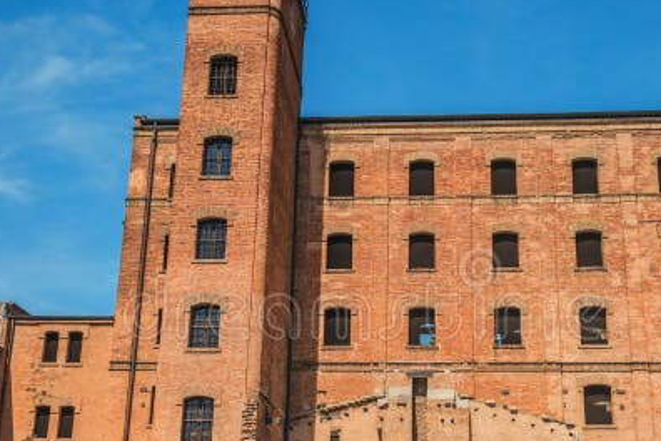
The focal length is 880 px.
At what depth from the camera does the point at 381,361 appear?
30.8 metres

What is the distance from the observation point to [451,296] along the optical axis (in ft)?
103

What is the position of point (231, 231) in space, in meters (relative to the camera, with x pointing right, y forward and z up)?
(-3.13, 28.25, -0.37)

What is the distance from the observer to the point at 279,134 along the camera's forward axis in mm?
31022

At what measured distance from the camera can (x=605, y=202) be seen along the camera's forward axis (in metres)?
31.9

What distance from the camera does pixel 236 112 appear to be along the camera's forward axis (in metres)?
29.7

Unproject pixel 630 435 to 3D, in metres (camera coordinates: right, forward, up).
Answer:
(10.03, 28.58, -7.16)

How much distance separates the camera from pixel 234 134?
2938 centimetres

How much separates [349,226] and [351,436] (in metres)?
7.98

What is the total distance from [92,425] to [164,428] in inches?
237

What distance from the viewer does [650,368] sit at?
2932 centimetres

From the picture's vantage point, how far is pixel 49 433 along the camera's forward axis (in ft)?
101

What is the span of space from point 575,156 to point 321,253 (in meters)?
10.1

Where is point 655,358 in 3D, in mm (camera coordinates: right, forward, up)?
(11143, 29461, -4708)

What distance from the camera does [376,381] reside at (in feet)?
100

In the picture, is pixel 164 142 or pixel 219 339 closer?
pixel 219 339

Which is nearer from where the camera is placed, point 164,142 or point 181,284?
point 181,284

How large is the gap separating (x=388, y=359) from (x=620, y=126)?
1235cm

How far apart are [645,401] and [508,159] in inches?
399

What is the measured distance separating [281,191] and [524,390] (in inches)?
428
